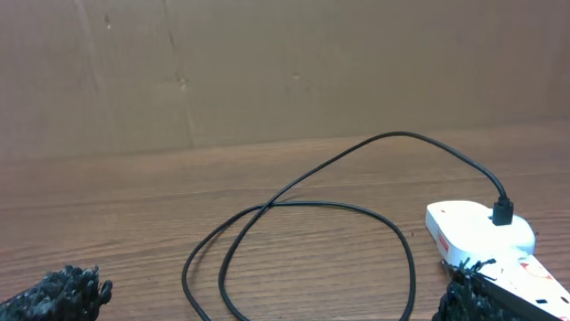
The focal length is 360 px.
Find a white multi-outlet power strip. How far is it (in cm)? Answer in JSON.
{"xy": [472, 241], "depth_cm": 28.9}
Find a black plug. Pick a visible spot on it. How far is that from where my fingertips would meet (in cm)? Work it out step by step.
Where the fingertips would meet: pixel (273, 286), depth ≈ 9.5 cm
Black plug: pixel (502, 217), depth ≈ 29.2 cm
Ahead = object depth - fingertip depth = 29.2 - 9.5 = 19.7 cm
Right of the fingertips ≈ 18.7 cm
Down from the fingertips ≈ 1.7 cm
Distance = √(ahead² + right² + down²) = √(19.7² + 18.7² + 1.7²) = 27.2 cm
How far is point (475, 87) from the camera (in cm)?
59.5
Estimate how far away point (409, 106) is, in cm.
61.3
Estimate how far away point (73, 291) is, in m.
0.082
